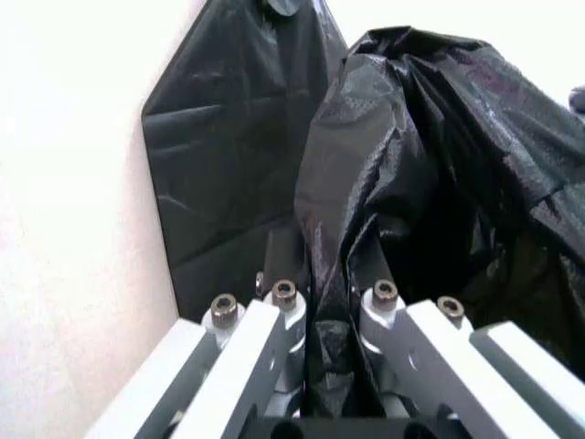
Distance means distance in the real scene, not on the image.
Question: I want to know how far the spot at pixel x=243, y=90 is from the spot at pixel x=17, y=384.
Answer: About 30.8 cm

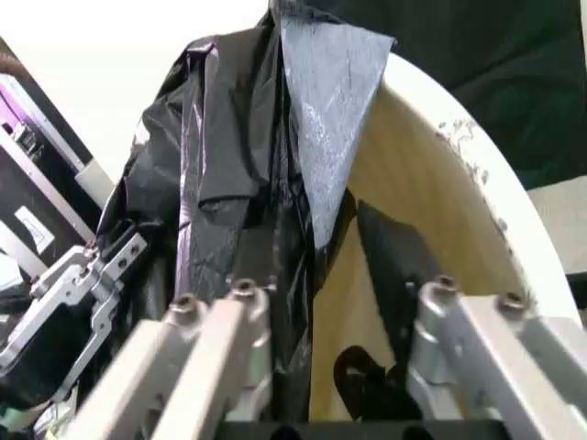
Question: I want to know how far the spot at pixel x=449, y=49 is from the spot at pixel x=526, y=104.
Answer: About 8.8 cm

